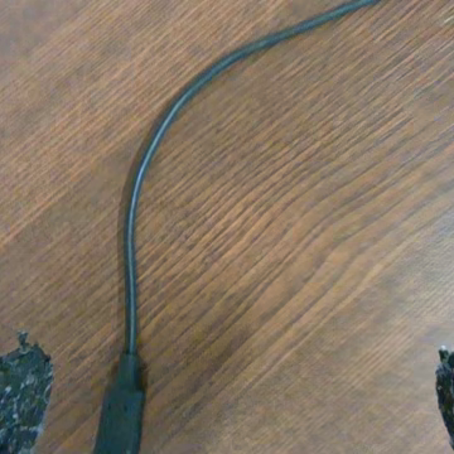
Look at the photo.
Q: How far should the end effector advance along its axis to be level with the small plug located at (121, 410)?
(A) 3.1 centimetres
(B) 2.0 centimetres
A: A
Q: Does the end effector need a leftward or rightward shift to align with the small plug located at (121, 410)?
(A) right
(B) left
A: B
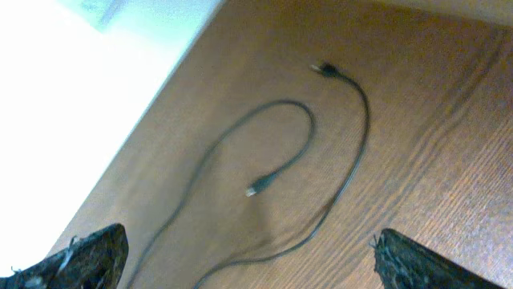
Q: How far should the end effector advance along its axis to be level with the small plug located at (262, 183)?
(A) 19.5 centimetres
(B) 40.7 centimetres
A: A
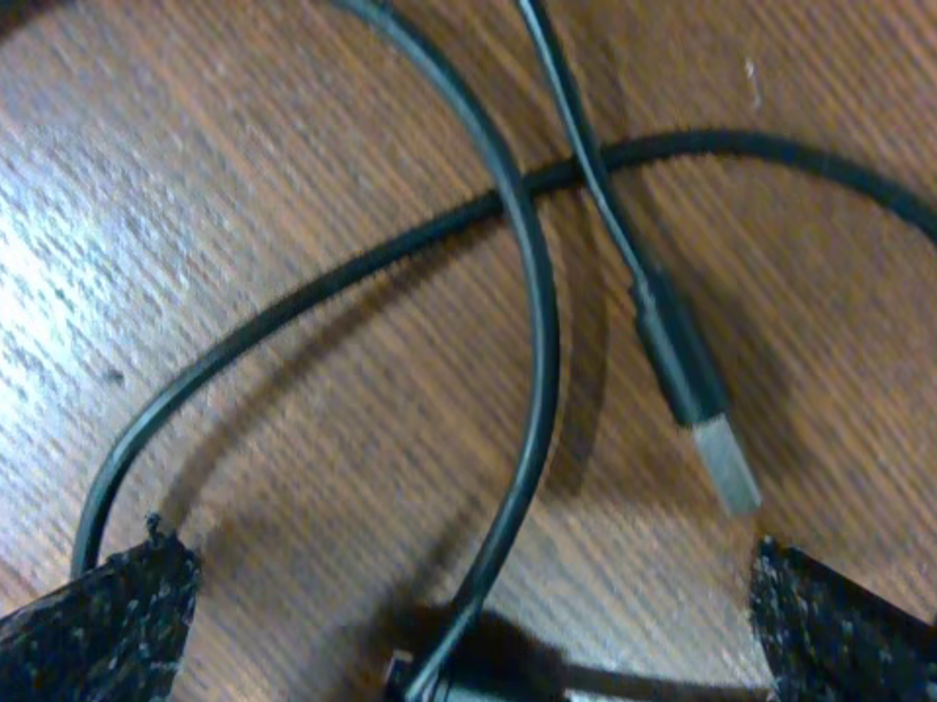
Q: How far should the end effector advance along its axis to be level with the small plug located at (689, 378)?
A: 0.8 centimetres
